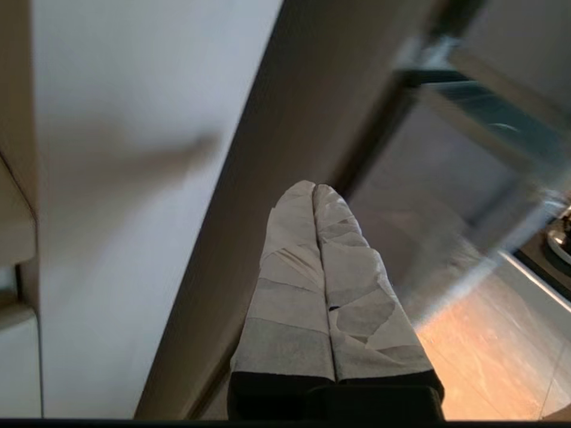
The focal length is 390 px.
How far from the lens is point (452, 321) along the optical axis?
176.5cm

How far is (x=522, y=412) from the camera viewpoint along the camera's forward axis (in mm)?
1526

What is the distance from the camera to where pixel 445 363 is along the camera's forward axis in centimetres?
158.8

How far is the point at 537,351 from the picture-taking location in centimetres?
178.5

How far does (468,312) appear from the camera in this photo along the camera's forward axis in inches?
72.18

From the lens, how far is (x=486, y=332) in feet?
5.829

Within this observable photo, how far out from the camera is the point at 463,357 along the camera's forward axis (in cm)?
163.5

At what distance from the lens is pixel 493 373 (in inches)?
63.84

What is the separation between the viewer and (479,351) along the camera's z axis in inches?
66.43
